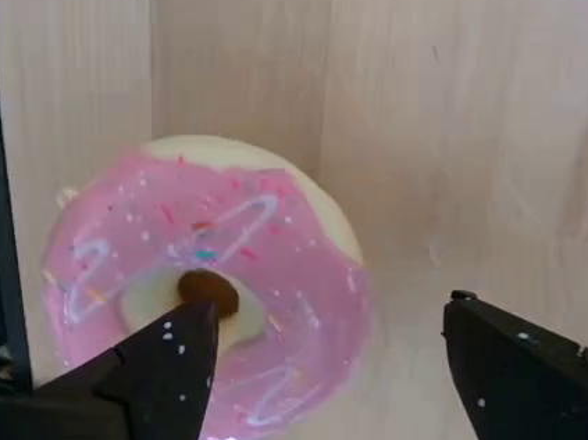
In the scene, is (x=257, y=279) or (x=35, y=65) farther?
(x=35, y=65)

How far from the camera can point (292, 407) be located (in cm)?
11.2

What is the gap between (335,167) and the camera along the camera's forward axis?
12.4cm

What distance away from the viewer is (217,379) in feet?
0.368

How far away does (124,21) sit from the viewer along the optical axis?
12.0 centimetres

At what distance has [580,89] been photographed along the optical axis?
11.4 cm

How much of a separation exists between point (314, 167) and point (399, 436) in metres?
0.093

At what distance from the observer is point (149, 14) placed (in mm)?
119

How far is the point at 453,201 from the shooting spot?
12.4 centimetres

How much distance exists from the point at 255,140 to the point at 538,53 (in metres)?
0.075

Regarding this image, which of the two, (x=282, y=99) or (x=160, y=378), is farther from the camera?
(x=282, y=99)

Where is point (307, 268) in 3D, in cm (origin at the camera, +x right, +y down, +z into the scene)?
(0.3, 1.1, 10.2)

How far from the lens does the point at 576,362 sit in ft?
0.225

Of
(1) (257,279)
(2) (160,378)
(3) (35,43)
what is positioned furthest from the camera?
(3) (35,43)

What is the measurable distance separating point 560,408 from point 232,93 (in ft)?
0.330

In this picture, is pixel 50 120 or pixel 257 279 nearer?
pixel 257 279

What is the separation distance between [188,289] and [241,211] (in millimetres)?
30

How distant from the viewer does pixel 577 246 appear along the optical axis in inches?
4.93

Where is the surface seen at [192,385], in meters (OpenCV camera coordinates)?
(-0.019, 0.031, 0.084)

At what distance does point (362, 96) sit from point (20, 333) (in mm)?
133

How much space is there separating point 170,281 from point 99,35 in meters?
0.070

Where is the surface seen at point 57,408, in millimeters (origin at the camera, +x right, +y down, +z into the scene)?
(-24, 19, 44)

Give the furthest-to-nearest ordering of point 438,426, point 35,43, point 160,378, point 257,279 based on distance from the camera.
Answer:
1. point 438,426
2. point 35,43
3. point 257,279
4. point 160,378
